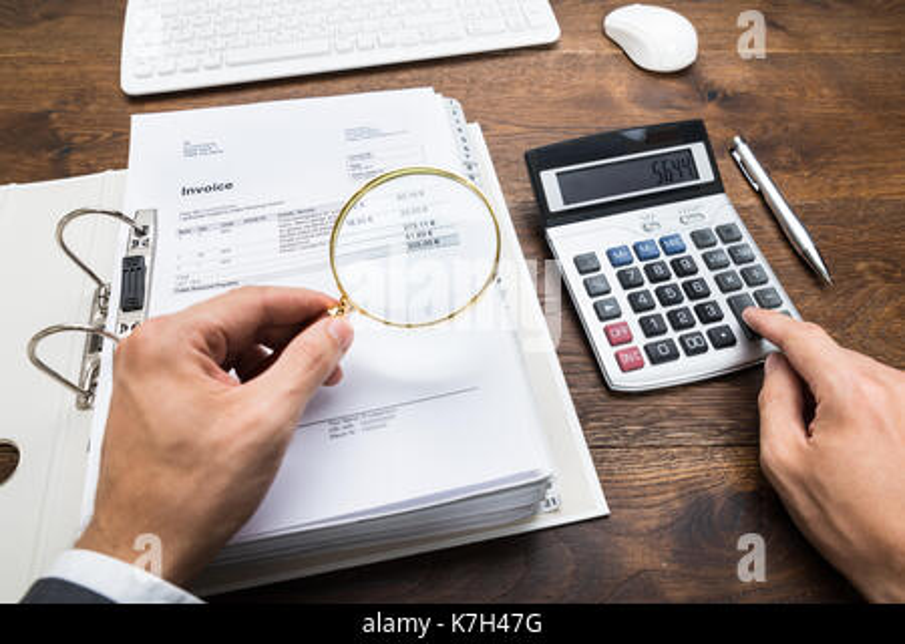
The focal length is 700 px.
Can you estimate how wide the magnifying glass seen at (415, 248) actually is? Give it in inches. 3.5 inches
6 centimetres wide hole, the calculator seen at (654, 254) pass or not no
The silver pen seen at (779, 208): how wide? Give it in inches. 0.4 inches
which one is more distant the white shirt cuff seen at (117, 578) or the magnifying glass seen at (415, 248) the magnifying glass
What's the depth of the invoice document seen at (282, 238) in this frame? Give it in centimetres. 42.0 centimetres
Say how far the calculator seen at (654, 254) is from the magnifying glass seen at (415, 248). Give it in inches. 6.1 inches
